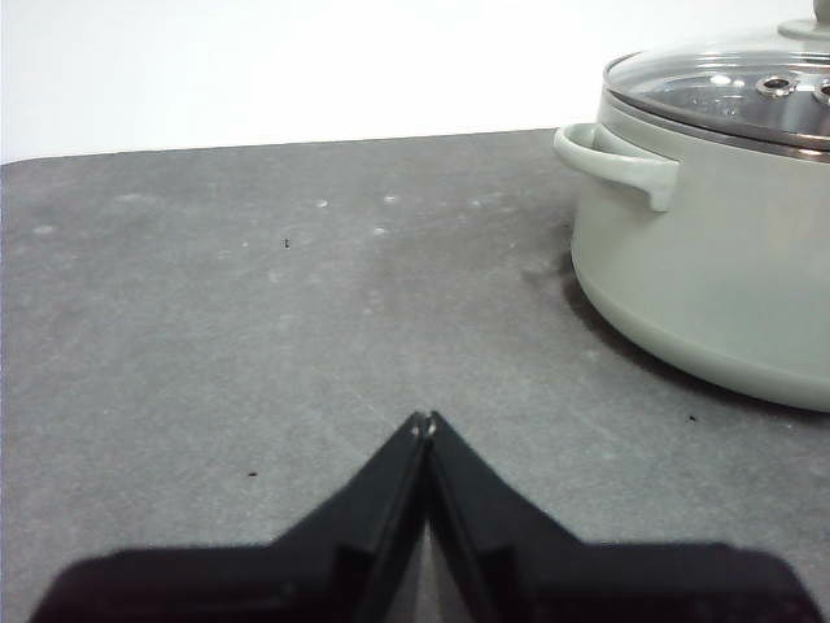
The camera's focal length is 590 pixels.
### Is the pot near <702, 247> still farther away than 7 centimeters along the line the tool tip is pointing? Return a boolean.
True

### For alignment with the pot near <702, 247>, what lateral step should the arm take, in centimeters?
12.8 centimeters to the right.

